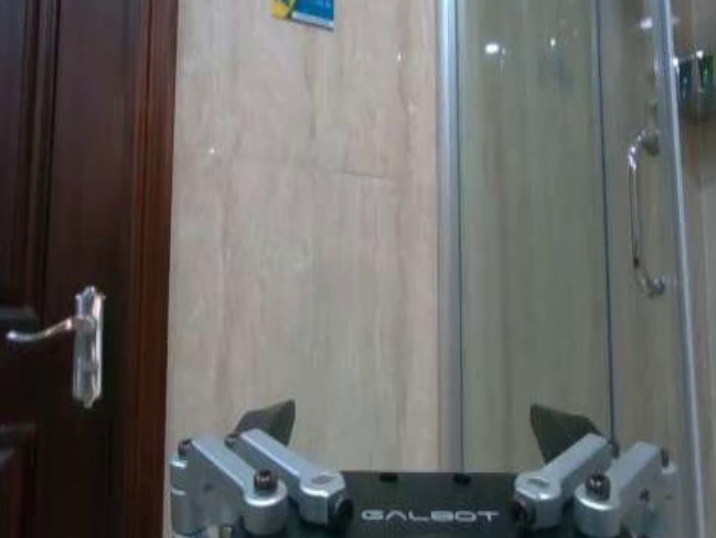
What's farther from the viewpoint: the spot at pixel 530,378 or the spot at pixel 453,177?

The spot at pixel 453,177 is the farther one.

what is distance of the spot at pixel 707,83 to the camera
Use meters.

About 1.257 m.

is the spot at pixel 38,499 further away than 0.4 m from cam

Yes

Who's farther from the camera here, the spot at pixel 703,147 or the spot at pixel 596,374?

The spot at pixel 703,147 is further.

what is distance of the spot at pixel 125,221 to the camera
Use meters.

The spot at pixel 125,221 sits about 0.818 m away.

